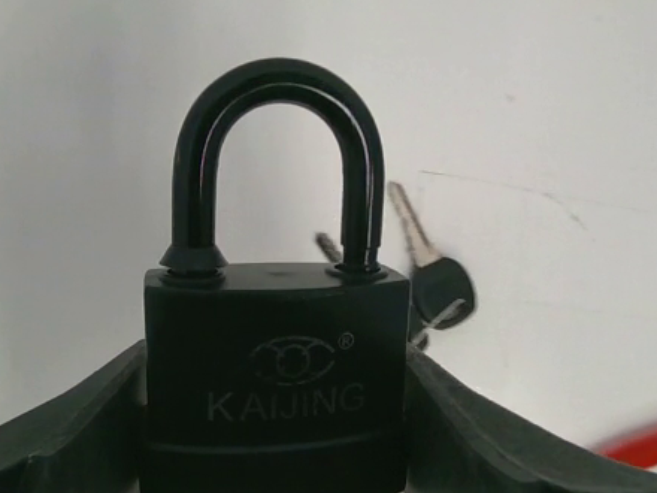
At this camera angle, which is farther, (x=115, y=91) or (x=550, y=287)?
(x=550, y=287)

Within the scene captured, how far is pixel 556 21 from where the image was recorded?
26.7 cm

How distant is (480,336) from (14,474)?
0.211 metres

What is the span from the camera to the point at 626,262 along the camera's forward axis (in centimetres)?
27.0

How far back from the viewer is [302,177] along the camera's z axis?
23.4cm

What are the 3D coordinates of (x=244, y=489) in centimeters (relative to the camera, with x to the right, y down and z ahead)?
(-1.6, 4.5, 10.5)

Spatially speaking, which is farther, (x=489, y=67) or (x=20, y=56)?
(x=489, y=67)

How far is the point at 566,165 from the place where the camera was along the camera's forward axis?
26.4 cm

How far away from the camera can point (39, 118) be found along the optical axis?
0.211 metres

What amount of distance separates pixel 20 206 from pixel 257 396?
150 millimetres

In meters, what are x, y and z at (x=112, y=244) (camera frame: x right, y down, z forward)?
(-0.082, -0.001, 0.215)

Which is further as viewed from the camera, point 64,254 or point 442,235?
point 442,235

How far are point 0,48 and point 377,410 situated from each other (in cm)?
19.2

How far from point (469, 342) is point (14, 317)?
0.181 metres

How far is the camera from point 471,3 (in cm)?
25.7

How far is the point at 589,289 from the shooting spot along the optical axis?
0.264 m

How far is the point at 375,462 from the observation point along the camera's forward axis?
114mm

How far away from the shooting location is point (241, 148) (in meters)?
0.229

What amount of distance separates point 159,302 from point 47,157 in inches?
5.44

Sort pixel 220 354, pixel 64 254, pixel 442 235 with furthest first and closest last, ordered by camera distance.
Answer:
pixel 442 235 > pixel 64 254 > pixel 220 354

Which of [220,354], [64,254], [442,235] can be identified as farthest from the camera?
[442,235]

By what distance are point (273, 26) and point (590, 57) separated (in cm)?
14.2

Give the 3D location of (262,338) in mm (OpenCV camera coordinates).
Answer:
(-12, 17, 104)
